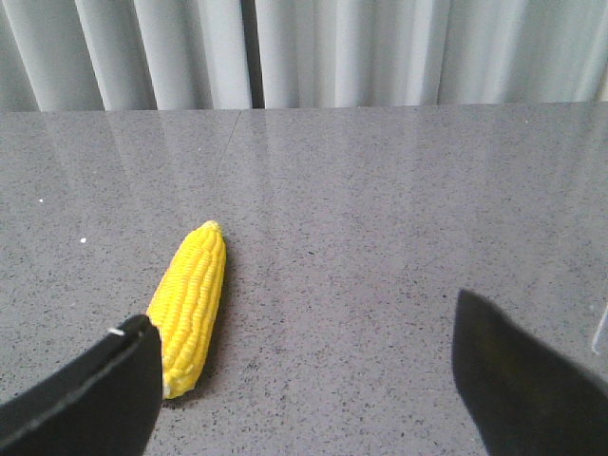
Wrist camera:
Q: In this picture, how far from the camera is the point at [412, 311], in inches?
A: 15.0 in.
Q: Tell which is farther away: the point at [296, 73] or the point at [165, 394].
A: The point at [296, 73].
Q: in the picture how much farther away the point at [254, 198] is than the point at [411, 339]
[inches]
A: 6.8 in.
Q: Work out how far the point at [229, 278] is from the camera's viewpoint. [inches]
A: 16.6 in.
